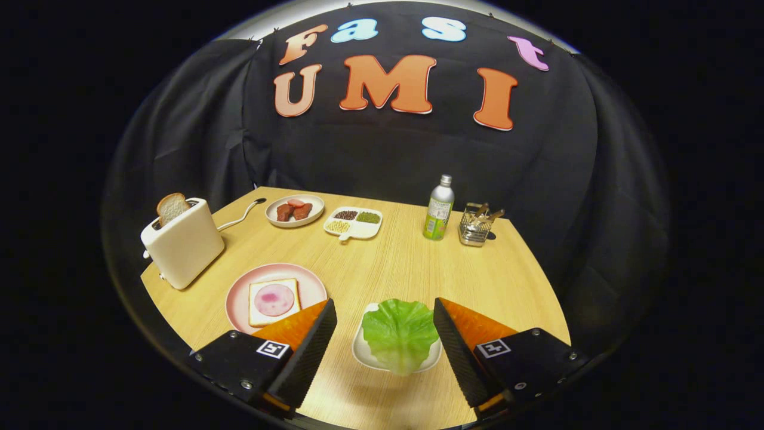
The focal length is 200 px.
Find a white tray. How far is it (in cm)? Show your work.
Position in the image: (362, 230)
Edges: (324, 223), (381, 223)
Apparent span = 381 - 324 = 57 px
True span ≈ 16.8 cm
Distance from the camera = focal length * true span / apparent span = 200 * 16.8 / 57 = 58.9 cm
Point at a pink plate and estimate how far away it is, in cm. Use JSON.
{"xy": [279, 270], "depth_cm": 35.8}
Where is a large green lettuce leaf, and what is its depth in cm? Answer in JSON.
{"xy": [399, 327], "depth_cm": 17.5}
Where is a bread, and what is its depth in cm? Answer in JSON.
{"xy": [274, 294], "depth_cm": 29.2}
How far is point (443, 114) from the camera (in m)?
0.58
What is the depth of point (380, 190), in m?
0.82
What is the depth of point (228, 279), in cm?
32.9
